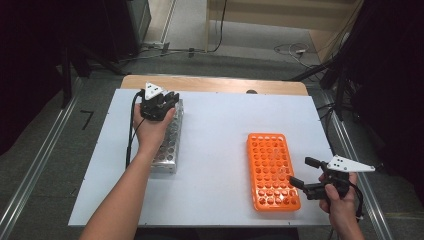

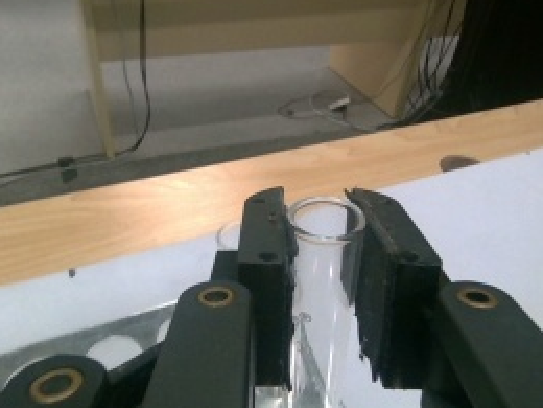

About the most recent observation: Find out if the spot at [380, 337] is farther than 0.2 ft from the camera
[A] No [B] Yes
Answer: [B]
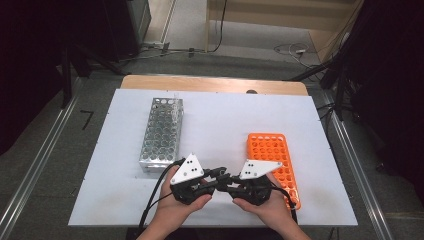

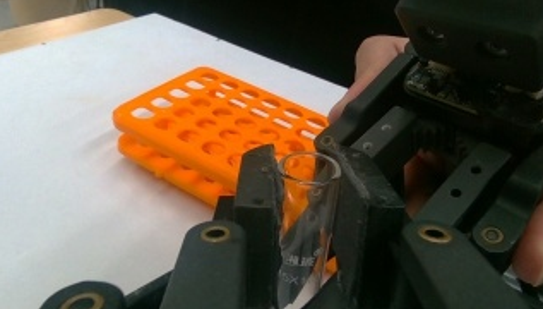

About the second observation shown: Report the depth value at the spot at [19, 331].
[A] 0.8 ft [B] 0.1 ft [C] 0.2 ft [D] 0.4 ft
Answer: [A]
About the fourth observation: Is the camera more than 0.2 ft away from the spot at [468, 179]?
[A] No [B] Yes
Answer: [B]
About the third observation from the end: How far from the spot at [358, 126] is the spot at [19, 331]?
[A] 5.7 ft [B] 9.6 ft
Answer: [A]
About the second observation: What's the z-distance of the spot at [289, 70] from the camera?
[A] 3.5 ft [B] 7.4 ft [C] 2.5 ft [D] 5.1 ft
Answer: [B]
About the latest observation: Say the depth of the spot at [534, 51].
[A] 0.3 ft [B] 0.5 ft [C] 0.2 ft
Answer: [A]
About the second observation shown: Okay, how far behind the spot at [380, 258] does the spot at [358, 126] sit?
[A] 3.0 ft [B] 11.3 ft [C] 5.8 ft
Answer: [C]
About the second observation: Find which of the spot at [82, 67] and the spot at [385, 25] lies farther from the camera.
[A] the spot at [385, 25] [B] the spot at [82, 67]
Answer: [B]
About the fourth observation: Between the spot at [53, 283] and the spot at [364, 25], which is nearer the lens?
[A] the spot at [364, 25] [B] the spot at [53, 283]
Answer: [B]
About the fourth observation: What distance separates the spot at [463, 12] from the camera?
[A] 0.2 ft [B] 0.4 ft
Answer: [B]
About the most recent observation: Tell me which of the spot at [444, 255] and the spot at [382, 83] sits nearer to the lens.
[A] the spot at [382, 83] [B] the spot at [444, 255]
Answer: [B]
